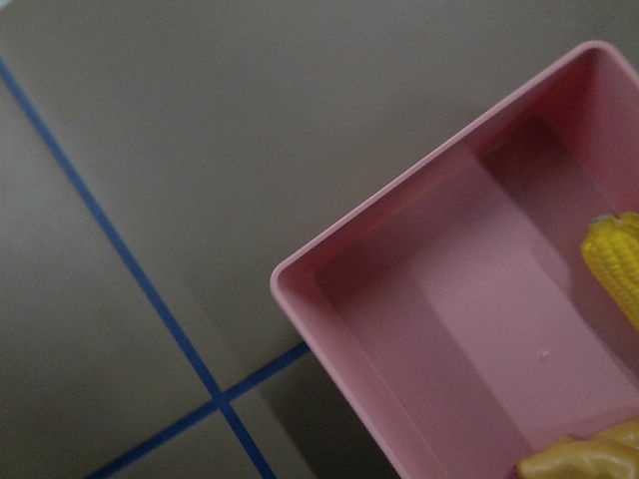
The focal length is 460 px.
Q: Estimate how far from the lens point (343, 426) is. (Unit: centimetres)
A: 38 cm
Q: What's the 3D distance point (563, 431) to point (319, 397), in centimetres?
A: 18 cm
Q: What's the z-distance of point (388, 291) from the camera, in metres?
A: 0.37 m
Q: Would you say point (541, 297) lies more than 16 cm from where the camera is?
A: yes
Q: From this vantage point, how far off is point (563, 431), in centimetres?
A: 34 cm
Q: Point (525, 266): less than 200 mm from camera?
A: no
